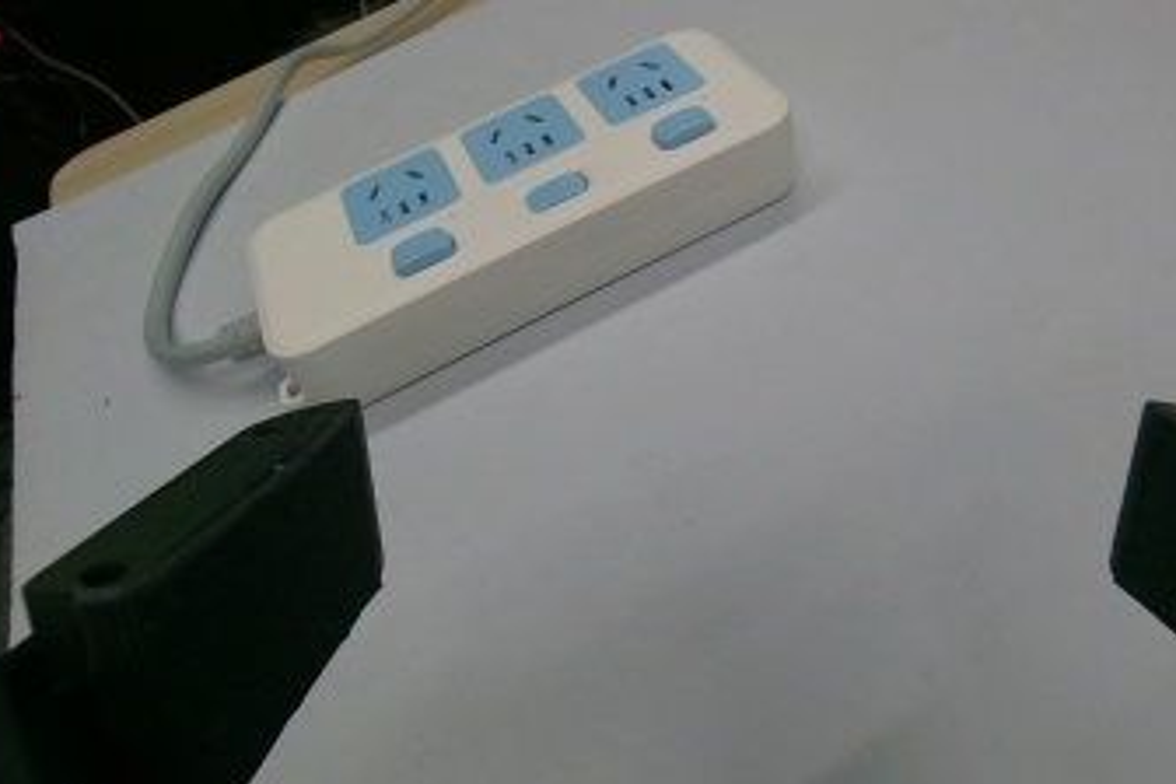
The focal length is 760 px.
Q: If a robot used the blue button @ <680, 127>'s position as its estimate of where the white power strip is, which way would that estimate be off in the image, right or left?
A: right
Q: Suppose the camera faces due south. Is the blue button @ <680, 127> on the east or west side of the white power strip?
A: west
